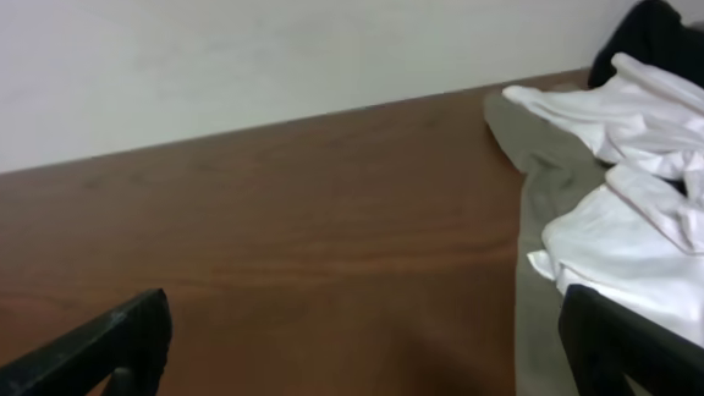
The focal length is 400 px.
How far sideways must you move the gripper to be aligned with the white cloth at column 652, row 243?
(A) 18.3 cm right (B) 18.3 cm left
Answer:
(A)
In the direction the gripper is pointing, how far off is the white cloth?
(A) 8.7 cm (B) 13.8 cm
Answer:
(B)
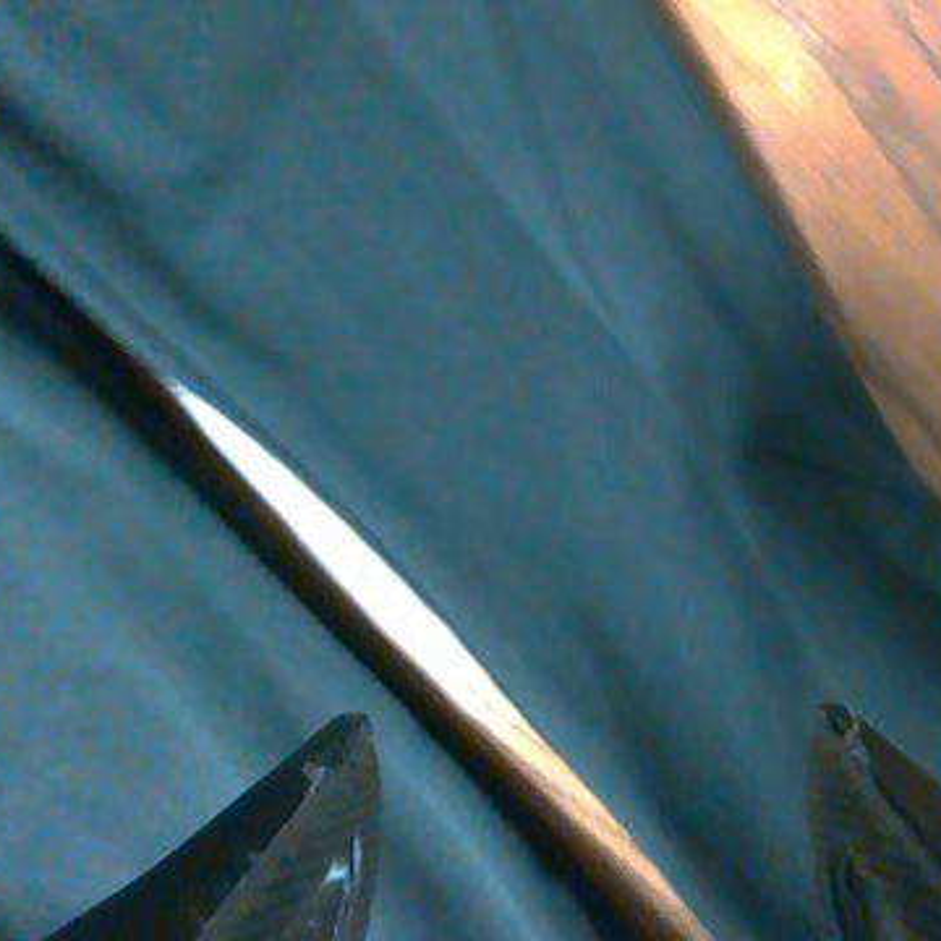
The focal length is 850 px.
How far sideways must you move the gripper to be aligned with the cloth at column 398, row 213?
(A) 3.5 cm right (B) 3.5 cm left
Answer:
(B)
In the direction the gripper is pointing, how far off is the cloth?
(A) 15.7 cm (B) 9.1 cm
Answer:
(B)
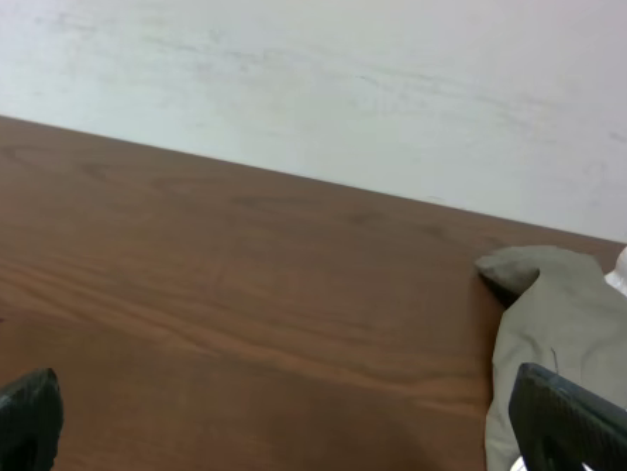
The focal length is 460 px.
How far sideways must you move the gripper to be aligned with the cloth at column 572, row 329?
(A) 19.3 cm left (B) 19.3 cm right
Answer:
(B)
In the direction the gripper is pointing, how far off is the cloth at column 572, row 329?
(A) 33.8 cm (B) 18.0 cm
Answer:
(B)
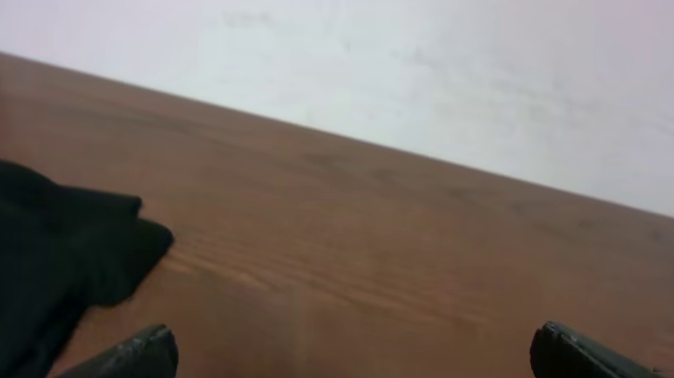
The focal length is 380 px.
How far sideways must you move the gripper to be aligned with the cloth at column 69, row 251?
(A) 18.8 cm left (B) 18.8 cm right
Answer:
(A)
In the direction the gripper is pointing, how far off is the cloth?
(A) 13.9 cm (B) 7.5 cm
Answer:
(A)
